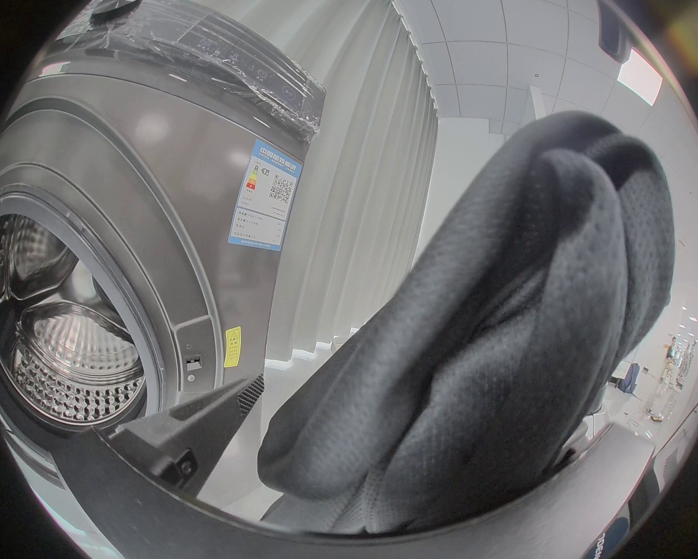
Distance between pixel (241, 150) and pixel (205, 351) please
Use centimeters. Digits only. 21.3
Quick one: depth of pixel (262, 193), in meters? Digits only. 0.177
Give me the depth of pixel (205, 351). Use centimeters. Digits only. 17.2
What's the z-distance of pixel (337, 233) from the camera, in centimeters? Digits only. 95.8
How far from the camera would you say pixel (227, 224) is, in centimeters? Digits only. 15.9
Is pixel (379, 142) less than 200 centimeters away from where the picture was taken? yes
